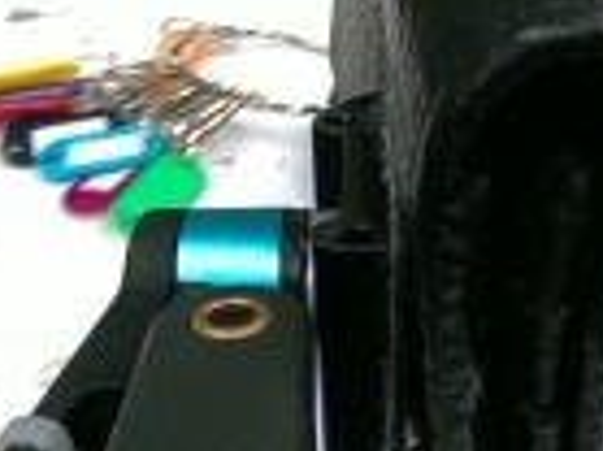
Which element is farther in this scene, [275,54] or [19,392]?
[275,54]

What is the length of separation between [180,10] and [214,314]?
0.421 metres

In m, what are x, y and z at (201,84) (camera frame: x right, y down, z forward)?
(-0.038, -0.055, 0.376)

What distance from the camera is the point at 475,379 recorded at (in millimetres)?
72

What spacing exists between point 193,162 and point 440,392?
29.6cm

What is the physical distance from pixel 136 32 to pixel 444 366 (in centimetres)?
41.4

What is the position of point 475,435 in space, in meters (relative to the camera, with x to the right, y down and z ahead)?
(0.014, 0.017, 0.074)

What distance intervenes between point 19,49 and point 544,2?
41.4cm

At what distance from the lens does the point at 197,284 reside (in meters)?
0.088

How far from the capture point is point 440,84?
64 mm

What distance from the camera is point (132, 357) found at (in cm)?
8.2

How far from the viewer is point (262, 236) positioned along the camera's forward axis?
90 mm

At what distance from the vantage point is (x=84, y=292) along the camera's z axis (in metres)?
0.311

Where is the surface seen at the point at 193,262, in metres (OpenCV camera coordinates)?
(-0.010, 0.003, 0.089)

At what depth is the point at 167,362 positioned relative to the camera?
7.1 centimetres

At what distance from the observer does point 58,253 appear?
32.7cm

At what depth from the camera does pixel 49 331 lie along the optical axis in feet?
0.975

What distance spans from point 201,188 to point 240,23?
143 millimetres
